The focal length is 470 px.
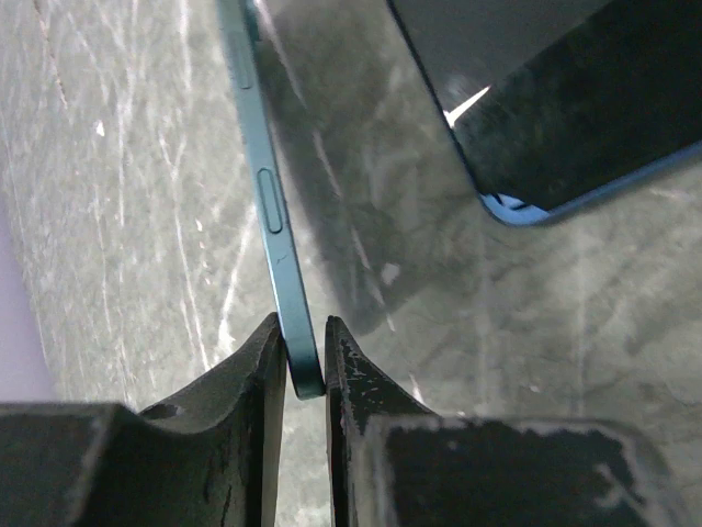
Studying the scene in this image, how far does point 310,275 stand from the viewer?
0.200 metres

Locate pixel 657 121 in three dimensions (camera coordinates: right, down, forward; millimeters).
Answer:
(67, -31, 107)

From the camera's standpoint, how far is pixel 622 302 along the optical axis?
0.406 ft

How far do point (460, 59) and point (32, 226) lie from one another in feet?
1.634

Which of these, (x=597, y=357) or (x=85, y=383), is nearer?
(x=597, y=357)

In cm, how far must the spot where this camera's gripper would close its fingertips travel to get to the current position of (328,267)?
4.7

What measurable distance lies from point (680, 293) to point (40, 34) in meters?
0.461

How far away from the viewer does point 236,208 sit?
228 mm

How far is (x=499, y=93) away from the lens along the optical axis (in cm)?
12.9

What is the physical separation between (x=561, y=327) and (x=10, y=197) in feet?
1.942

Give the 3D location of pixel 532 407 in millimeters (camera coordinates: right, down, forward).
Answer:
(54, 43, 144)

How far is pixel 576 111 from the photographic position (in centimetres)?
11.7

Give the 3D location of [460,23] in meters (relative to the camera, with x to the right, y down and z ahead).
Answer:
(0.030, -0.066, 0.132)

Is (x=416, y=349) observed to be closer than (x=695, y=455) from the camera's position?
No

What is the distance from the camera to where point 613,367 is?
0.127 metres

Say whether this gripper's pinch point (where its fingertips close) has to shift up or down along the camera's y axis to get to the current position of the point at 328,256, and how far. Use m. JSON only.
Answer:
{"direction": "up", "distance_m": 0.021}

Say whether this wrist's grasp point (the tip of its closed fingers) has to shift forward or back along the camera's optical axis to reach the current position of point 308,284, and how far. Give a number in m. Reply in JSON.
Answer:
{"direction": "forward", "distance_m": 0.053}

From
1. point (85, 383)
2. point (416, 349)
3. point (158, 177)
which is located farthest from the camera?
point (85, 383)

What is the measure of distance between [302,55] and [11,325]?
53.7 cm

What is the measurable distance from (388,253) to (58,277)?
1.298 feet

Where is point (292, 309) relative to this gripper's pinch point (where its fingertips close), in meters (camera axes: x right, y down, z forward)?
(-0.002, -0.006, -0.023)

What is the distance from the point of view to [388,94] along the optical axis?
16.0 centimetres

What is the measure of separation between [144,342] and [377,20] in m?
0.266

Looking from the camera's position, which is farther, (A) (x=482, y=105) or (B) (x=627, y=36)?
(A) (x=482, y=105)

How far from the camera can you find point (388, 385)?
89mm

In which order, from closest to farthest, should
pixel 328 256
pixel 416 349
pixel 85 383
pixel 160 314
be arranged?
pixel 416 349
pixel 328 256
pixel 160 314
pixel 85 383

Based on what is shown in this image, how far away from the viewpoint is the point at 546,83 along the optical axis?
0.120 meters
